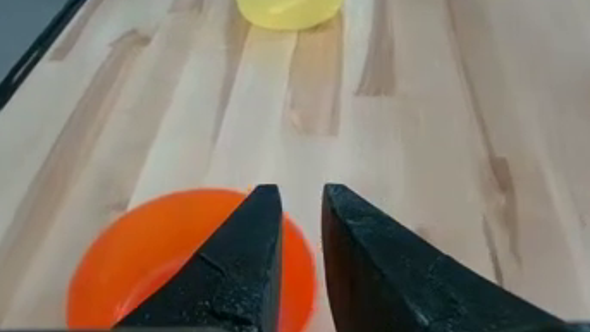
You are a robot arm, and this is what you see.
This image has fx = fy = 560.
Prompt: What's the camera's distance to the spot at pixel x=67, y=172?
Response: Roughly 15.2 inches.

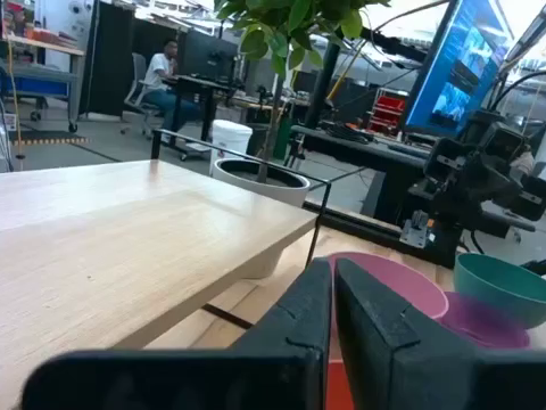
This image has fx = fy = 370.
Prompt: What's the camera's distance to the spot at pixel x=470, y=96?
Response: Roughly 51.2 inches.

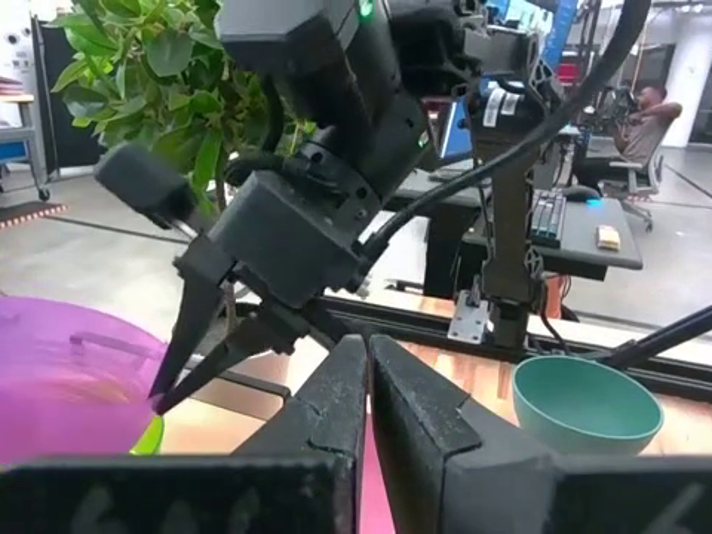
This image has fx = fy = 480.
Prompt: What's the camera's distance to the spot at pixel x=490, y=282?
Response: Roughly 26.8 inches.

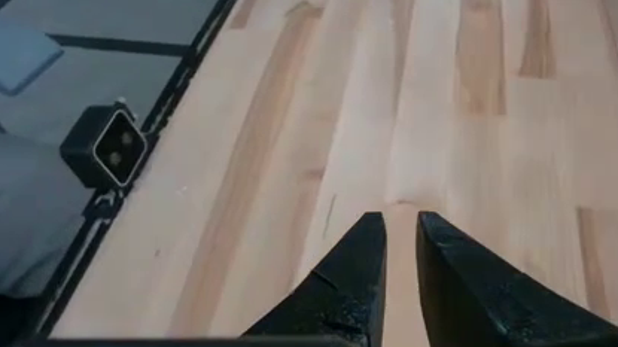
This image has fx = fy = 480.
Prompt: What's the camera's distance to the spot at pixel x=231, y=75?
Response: Roughly 17.5 inches.

